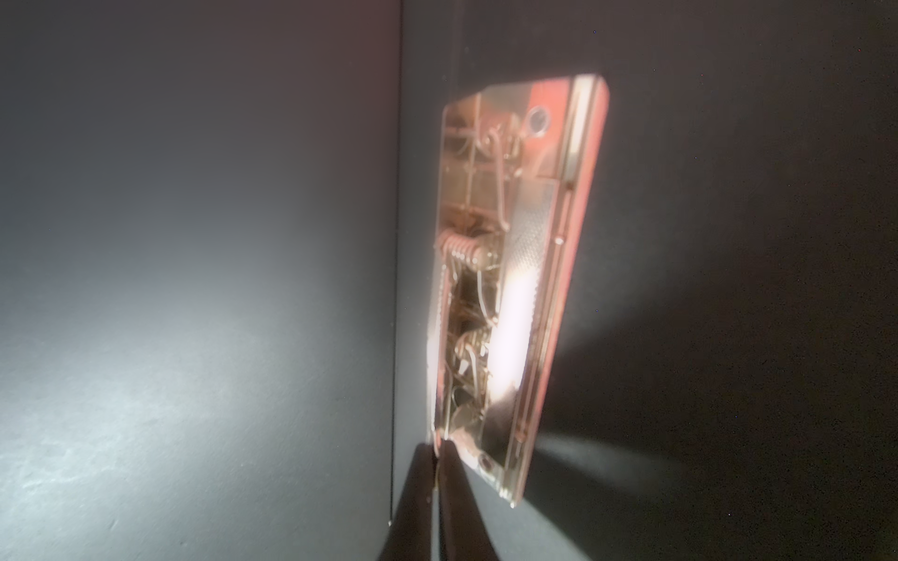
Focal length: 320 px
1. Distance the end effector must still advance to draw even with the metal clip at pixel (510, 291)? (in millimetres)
approximately 7 millimeters
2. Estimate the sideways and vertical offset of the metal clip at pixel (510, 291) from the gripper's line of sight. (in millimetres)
20 millimeters to the right; 50 millimeters up
